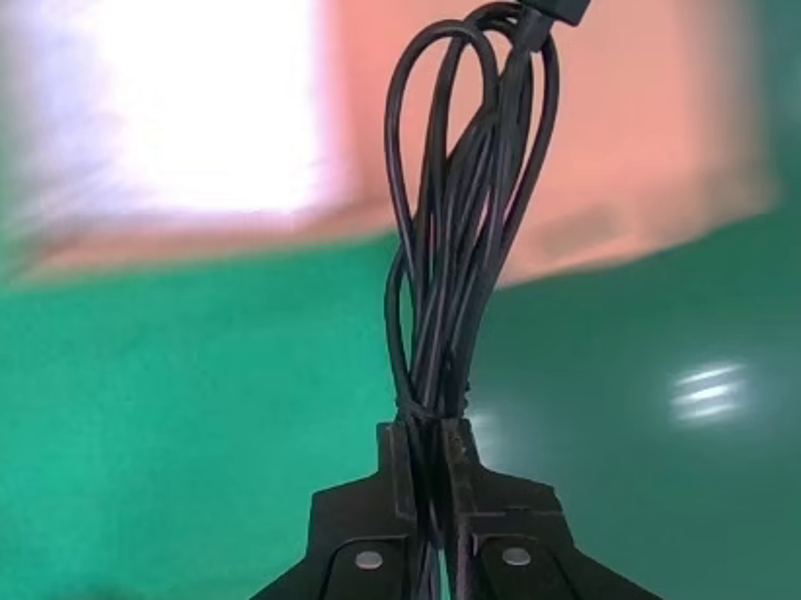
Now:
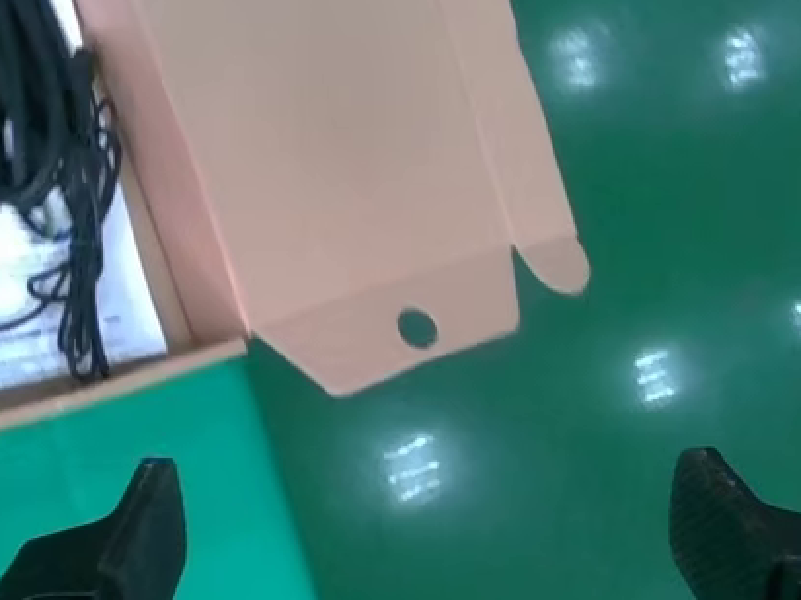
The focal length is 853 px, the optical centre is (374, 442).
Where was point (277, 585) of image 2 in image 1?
hidden
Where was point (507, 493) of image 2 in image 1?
[641, 408]
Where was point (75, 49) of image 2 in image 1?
out of view
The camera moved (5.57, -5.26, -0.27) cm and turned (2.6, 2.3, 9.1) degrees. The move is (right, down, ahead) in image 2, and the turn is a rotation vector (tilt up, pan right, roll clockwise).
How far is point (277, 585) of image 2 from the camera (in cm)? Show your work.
In image 1: hidden, so can't triangulate
Depth ≈ 46.6 cm
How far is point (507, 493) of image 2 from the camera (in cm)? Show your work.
In image 1: (641, 408)
Lens distortion: small
Without the rotation = (641, 408) rotated by (-2.6, -2.3, -9.1) degrees = (598, 408)
Shift in x = 598 − 507 = 91 px
Pixels from centre = 598 − 374 = 224 px
Depth = (focal length × move right − pixels from centre × move ahead) ÷ shift = (853 × 5.57 − 224 × (-0.27)) ÷ 91 = (4751.21 − (-60.48)) ÷ 91 = 4811.69 ÷ 91 = 52.9 cm
